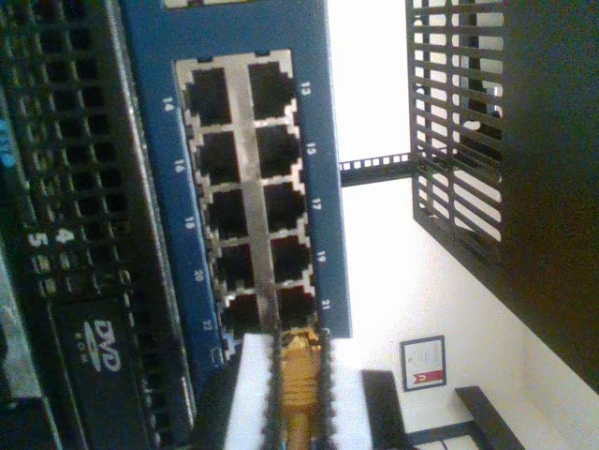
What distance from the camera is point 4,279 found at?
0.403 feet

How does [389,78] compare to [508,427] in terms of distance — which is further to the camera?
[508,427]

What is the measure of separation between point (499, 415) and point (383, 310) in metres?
1.203

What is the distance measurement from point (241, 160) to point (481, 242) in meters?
0.355

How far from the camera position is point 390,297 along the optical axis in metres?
4.406

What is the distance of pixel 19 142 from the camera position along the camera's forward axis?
4.57 inches

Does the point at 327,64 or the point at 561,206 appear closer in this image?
the point at 327,64

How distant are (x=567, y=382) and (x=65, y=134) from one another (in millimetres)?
4323

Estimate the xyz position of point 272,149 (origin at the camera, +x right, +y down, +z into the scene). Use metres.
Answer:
(-0.008, -0.018, 0.140)

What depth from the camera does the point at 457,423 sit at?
15.932 ft

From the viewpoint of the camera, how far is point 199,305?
0.482 feet

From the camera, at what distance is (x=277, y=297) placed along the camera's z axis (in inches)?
6.01

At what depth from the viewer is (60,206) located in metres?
0.123

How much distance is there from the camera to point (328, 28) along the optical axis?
0.432 ft

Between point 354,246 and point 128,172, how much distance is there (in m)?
4.155

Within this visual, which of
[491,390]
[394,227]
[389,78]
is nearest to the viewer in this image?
[389,78]

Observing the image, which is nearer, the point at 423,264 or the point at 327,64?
the point at 327,64

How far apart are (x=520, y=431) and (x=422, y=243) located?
1610 mm

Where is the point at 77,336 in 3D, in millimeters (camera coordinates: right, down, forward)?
(-53, 26, 132)

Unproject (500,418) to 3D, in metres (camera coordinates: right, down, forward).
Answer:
(1.492, 1.503, 4.424)

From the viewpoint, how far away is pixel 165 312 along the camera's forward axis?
0.445ft

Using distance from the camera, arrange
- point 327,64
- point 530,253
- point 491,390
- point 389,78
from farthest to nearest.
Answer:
point 491,390 > point 389,78 > point 530,253 > point 327,64

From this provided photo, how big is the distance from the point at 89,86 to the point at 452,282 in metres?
4.440
